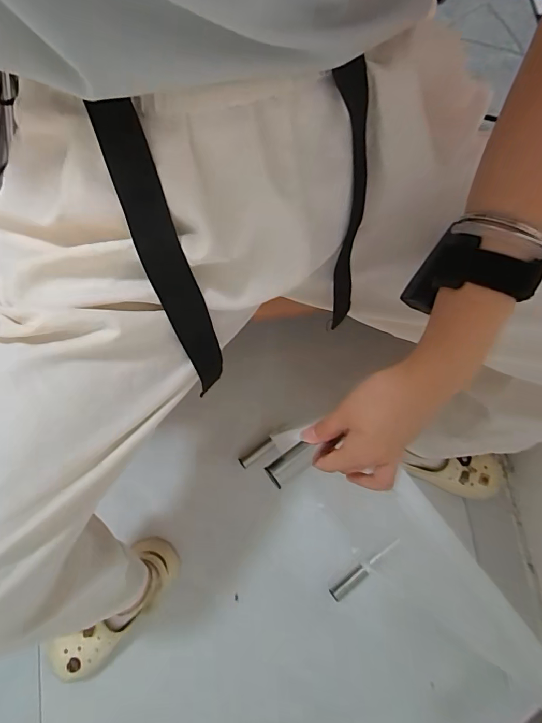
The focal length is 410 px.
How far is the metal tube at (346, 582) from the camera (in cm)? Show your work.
Edges: (332, 597), (367, 567)
True span ≈ 8.2 cm
Span in pixels = √((367 − 332)² + (597 − 567)²) = 46 px
Distance from the camera = focal length × true span / span in pixels = 410 × 8.2 / 46 = 73.1 cm
